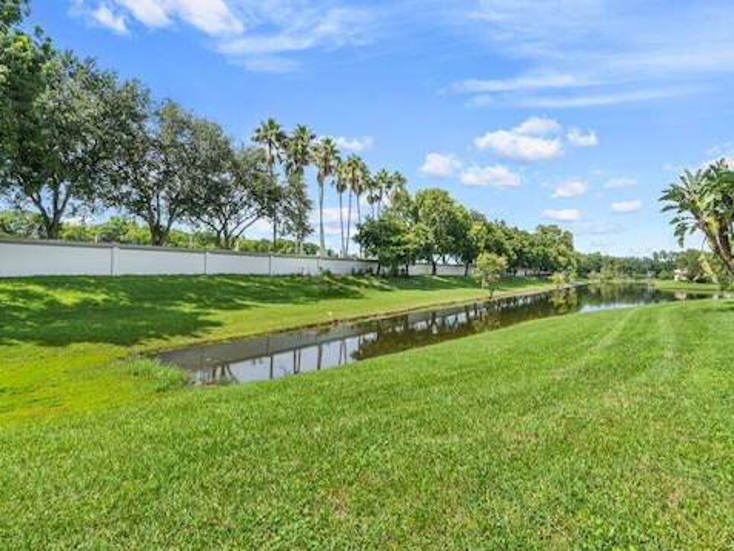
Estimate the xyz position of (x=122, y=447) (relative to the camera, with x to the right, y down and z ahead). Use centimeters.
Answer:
(-250, 175, 482)

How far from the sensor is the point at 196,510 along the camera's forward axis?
3.58 metres

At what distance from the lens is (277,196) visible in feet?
114

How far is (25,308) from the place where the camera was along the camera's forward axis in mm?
15319

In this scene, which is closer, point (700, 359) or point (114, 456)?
point (114, 456)

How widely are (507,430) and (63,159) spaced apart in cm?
2683

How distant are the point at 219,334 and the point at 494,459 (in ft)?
38.9

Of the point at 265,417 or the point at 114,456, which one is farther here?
the point at 265,417

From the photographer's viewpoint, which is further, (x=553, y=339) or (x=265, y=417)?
(x=553, y=339)

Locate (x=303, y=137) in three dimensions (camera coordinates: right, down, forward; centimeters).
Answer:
(-540, -1207, 3874)

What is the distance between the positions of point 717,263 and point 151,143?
1381 inches

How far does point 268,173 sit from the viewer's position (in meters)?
34.5

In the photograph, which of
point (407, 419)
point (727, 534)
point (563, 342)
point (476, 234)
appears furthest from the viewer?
point (476, 234)

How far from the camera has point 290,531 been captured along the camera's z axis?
10.7ft

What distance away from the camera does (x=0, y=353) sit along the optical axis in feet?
34.1

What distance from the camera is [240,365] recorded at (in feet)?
36.1

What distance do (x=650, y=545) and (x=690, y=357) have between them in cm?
630

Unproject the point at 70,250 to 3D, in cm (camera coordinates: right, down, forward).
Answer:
(-1330, -119, 2084)

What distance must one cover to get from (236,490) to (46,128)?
53.4 ft

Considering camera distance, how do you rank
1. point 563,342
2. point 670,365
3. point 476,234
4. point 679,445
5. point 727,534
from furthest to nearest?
point 476,234
point 563,342
point 670,365
point 679,445
point 727,534

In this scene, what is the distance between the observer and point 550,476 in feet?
12.4

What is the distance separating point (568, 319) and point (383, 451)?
49.5 ft

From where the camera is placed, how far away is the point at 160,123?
1110 inches
